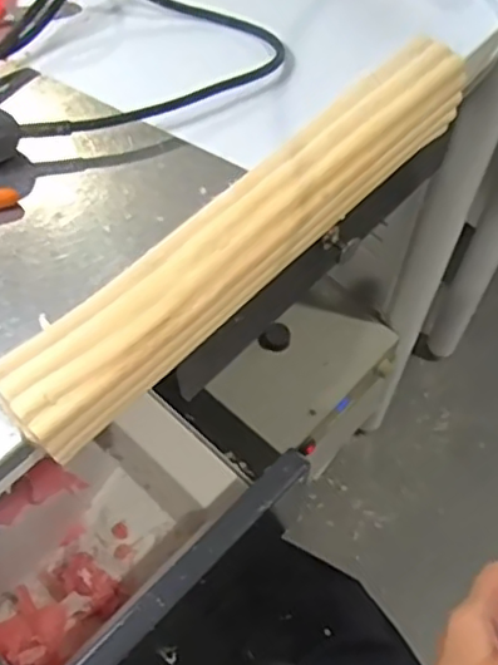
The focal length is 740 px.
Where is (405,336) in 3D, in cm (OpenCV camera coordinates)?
(19.0, 0.6, 89.5)

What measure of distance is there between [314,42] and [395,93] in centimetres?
6.3

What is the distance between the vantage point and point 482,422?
1.193 m

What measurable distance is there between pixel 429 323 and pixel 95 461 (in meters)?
0.821

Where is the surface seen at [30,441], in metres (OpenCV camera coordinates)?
(-0.097, 0.048, 0.323)

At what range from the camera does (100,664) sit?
0.352 metres

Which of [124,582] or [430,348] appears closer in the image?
[124,582]

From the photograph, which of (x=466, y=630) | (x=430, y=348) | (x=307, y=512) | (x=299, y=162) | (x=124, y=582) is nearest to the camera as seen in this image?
(x=466, y=630)

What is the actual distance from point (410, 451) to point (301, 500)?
0.198 metres

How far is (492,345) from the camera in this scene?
123.3cm

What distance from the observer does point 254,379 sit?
84.8 centimetres

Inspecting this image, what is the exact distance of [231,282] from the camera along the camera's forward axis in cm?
36.9

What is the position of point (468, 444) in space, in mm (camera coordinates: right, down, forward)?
(354, 181, 1179)

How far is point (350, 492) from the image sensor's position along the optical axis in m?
1.125

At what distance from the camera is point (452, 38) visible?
44.8 centimetres

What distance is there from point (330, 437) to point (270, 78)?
2.647 feet

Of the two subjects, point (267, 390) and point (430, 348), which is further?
point (430, 348)

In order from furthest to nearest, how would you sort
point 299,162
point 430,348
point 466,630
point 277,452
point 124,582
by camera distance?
point 430,348
point 277,452
point 124,582
point 299,162
point 466,630

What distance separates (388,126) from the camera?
41.1cm

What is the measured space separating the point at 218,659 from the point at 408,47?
38.3cm

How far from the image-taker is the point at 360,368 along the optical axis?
0.866 meters

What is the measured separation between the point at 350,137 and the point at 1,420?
9.01 inches

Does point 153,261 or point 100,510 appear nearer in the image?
point 153,261
